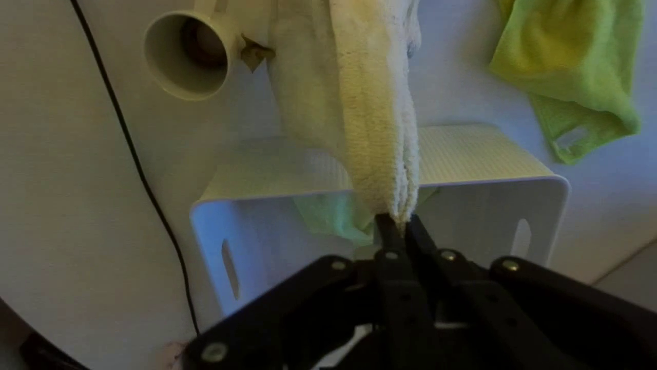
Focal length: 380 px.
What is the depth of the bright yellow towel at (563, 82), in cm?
43.1
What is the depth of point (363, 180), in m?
0.166
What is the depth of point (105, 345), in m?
0.760
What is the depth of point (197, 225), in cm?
39.4
